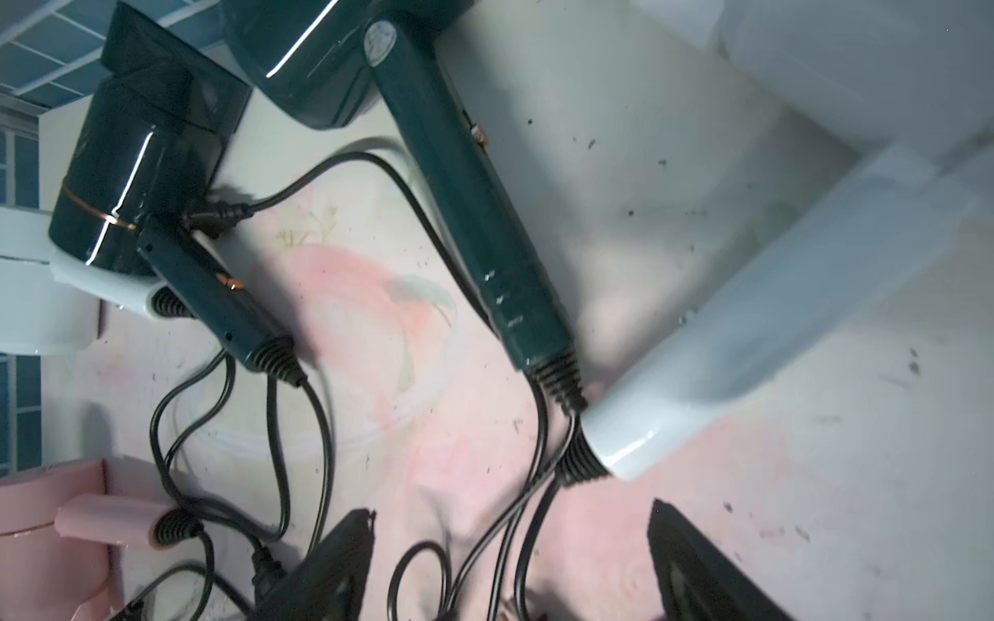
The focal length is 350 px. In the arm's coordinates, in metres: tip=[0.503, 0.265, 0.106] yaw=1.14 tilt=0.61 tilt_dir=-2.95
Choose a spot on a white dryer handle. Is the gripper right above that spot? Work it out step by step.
White dryer handle: pixel (725, 355)
Spot straight below the gripper: (560, 440)
Offset right in the image ~ 0.062 m
Offset up in the image ~ 0.040 m
Image right, in the arm's axes = (cos(yaw), sin(yaw)) = (cos(1.14), sin(1.14)) = (0.418, 0.909)
Image up, in the arm's axes = (-sin(yaw), cos(yaw)) = (-0.909, 0.418)
Move = offset right * image right + offset up * image up = 0.062 * (0.418, 0.909) + 0.040 * (-0.909, 0.418) = (-0.010, 0.073) m
Target = tip + move = (0.503, 0.265) + (-0.010, 0.073) = (0.493, 0.338) m
Distance to move = sqrt((-0.010)**2 + 0.073**2) = 0.074 m
Lined up (within 0.02 m)? 0.074 >= 0.02, so no
